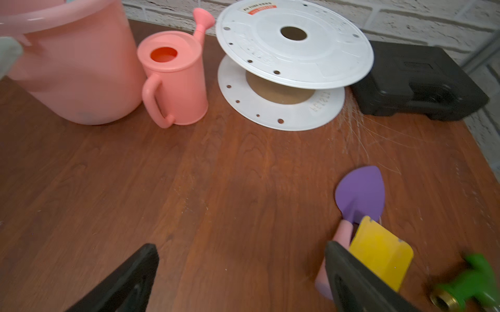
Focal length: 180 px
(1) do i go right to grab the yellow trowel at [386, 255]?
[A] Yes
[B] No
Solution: A
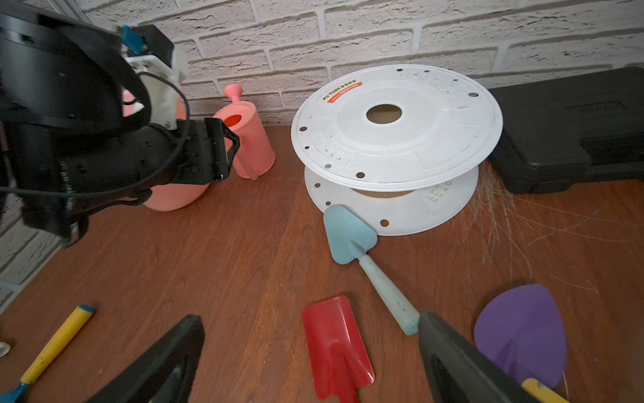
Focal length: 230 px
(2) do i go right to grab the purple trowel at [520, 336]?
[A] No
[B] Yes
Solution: B
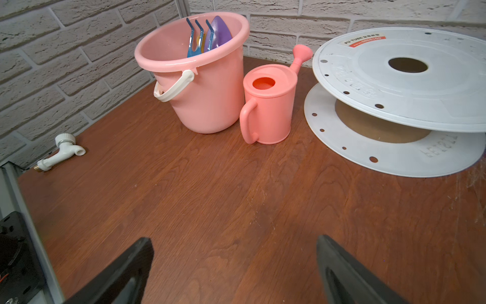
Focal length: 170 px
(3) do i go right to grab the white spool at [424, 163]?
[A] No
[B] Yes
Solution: B
